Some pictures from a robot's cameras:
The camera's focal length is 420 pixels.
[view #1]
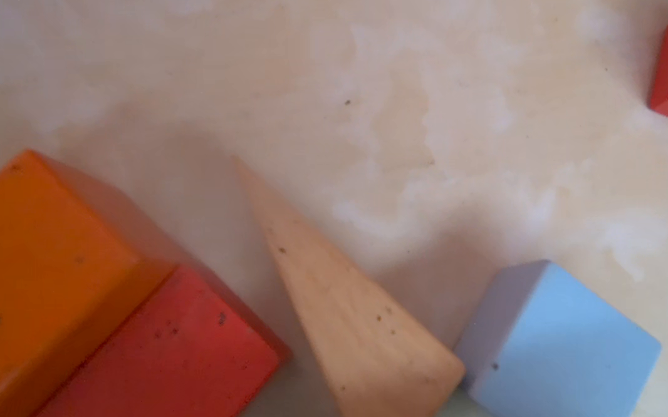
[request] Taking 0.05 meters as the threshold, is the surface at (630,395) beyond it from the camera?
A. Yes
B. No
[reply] A.
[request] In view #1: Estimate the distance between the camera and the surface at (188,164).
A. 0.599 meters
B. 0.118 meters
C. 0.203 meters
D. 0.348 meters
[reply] B.
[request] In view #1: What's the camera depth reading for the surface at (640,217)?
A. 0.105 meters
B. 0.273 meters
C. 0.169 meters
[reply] A.
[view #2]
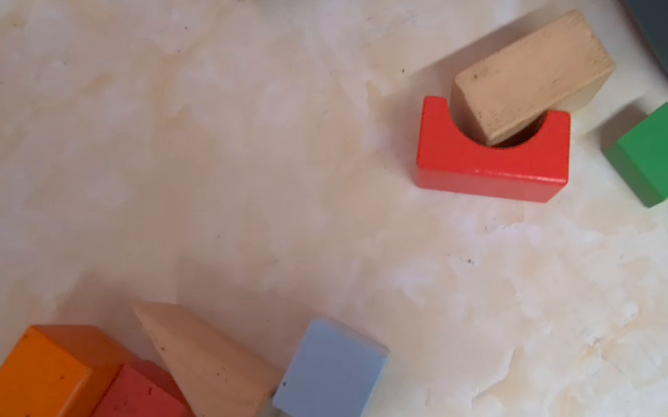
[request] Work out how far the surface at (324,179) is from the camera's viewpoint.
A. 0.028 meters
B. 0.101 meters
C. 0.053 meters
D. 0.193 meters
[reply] D.
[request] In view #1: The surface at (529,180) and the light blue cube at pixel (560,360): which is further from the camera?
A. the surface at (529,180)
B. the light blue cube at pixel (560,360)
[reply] A.
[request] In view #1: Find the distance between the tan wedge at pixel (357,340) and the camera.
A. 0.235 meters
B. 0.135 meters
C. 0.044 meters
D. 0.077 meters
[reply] D.
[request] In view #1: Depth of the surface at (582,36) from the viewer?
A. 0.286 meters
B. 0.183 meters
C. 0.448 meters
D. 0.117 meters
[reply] D.
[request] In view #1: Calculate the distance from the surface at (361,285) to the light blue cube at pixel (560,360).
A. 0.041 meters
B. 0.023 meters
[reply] A.
